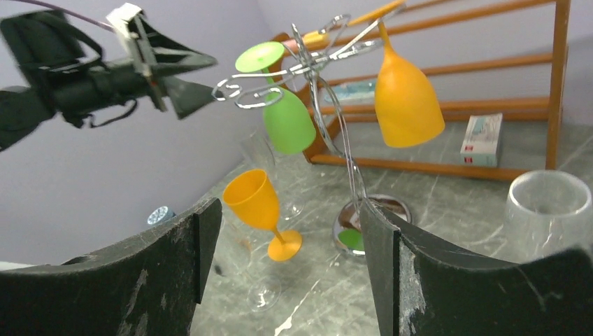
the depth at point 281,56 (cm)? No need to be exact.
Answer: I'd estimate 43 centimetres.
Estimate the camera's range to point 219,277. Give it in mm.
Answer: About 606 millimetres.
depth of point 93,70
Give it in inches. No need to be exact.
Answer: 15 inches, roughly.
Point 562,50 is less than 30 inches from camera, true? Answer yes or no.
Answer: Yes
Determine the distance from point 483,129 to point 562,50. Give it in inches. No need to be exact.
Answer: The distance is about 9 inches.
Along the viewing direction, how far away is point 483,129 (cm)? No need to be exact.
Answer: 55 centimetres, roughly.
